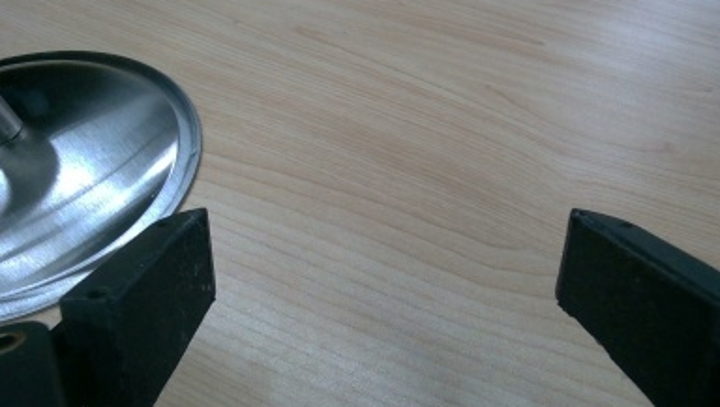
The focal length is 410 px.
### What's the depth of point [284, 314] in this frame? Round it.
Approx. 6 inches.

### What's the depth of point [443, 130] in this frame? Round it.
Approx. 8 inches.

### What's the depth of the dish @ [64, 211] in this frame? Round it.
Approx. 6 inches.

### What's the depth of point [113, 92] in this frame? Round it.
Approx. 7 inches.

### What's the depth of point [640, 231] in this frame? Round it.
Approx. 3 inches.

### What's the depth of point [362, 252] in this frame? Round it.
Approx. 6 inches.

